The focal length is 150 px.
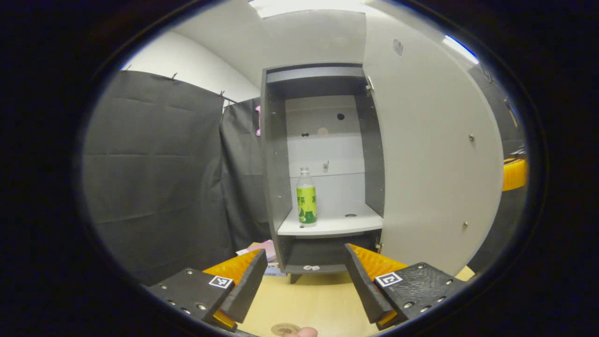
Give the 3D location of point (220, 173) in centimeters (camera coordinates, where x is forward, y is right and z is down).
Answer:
(115.0, -67.5, 3.0)

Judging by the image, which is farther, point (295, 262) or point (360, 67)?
point (295, 262)

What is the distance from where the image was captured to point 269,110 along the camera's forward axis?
0.49 metres

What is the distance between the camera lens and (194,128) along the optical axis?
97.0cm

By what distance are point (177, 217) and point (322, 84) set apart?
120.3 centimetres

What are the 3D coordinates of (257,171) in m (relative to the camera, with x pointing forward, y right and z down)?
(1.166, -0.338, 0.006)

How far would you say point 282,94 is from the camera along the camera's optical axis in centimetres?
64.5

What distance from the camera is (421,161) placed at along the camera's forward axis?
224 mm

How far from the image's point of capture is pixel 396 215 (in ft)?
1.07

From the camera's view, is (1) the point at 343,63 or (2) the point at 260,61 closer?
(1) the point at 343,63

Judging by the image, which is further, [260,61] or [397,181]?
[260,61]

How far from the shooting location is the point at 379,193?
49.3 cm

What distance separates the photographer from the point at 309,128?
0.73m

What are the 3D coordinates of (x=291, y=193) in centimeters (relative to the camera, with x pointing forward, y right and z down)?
(75.1, -4.1, 13.4)

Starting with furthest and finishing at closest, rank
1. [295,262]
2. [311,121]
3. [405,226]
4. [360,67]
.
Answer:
[311,121] → [295,262] → [360,67] → [405,226]

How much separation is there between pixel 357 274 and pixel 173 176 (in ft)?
3.69

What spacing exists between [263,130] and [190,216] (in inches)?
35.72

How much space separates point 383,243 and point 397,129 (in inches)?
15.80

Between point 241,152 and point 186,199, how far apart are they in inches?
24.94

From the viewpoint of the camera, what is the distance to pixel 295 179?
0.76 m

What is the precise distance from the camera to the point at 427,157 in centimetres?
20.1

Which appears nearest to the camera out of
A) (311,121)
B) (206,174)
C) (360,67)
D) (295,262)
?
(360,67)

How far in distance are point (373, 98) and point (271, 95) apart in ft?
1.24
